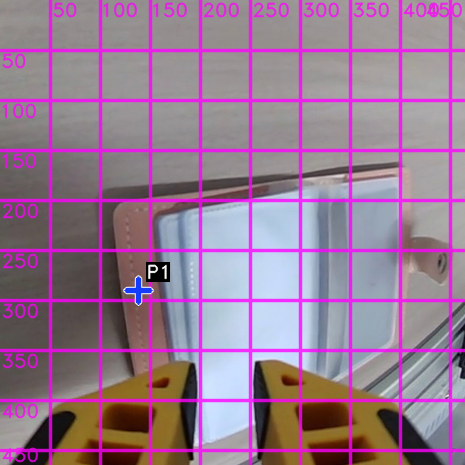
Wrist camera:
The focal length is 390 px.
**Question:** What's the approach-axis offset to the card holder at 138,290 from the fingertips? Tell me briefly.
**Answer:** 1.3 inches along the approach axis.

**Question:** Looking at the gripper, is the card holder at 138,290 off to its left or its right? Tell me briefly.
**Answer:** My answer: left.

